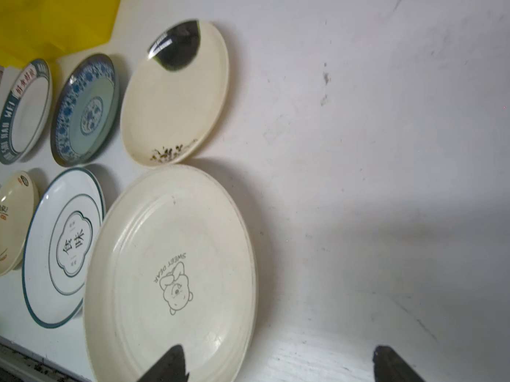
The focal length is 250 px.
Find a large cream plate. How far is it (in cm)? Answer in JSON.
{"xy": [178, 84], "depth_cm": 27.5}
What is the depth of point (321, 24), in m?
0.207
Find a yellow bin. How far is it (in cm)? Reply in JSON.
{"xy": [10, 31], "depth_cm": 37.8}
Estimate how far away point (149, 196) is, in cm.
24.7
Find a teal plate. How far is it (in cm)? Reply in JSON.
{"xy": [88, 99], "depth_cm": 35.8}
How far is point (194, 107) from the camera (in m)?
0.258
